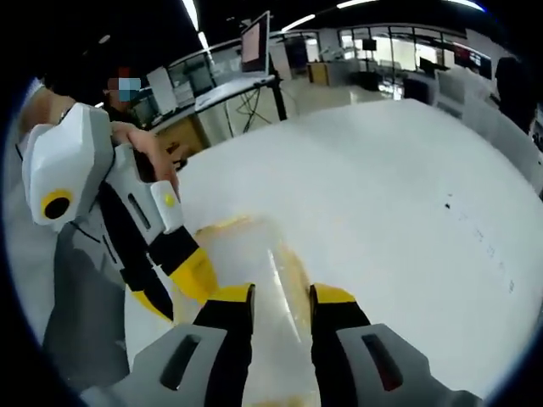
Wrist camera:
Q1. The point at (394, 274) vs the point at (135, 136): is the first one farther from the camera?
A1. yes

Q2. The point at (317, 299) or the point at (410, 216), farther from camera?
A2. the point at (410, 216)

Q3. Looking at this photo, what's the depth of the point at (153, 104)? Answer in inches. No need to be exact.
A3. 146 inches

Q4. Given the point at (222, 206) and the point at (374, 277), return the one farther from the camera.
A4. the point at (222, 206)

